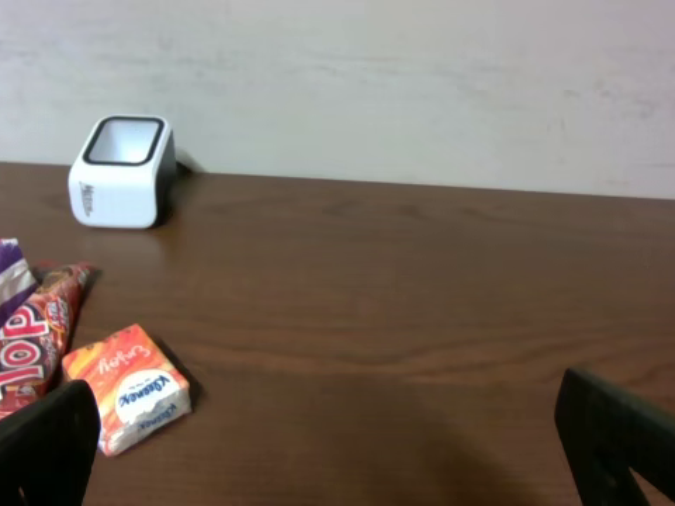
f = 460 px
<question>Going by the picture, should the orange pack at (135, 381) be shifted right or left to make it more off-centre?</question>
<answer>left</answer>
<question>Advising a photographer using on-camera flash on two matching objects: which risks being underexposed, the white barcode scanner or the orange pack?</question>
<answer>the white barcode scanner</answer>
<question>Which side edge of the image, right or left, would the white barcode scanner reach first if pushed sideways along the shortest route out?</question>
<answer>left</answer>
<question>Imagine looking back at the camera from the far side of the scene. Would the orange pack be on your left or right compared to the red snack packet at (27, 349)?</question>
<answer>left</answer>
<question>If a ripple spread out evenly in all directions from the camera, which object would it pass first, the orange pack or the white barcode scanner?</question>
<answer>the orange pack</answer>
